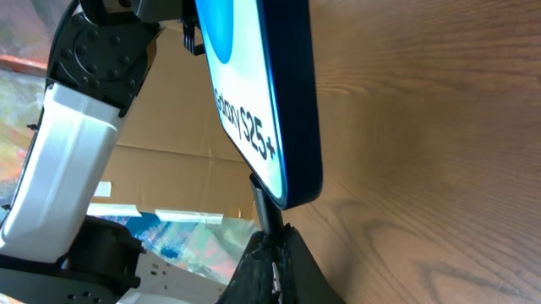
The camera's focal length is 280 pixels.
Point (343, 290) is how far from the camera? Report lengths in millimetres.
~460 mm
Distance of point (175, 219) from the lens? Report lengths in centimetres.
~93.9 cm
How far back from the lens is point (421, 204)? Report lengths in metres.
~0.342 m
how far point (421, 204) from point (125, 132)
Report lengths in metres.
~0.819 m
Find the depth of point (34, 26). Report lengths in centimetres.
~73.8 cm
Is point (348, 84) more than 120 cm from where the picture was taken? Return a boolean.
false
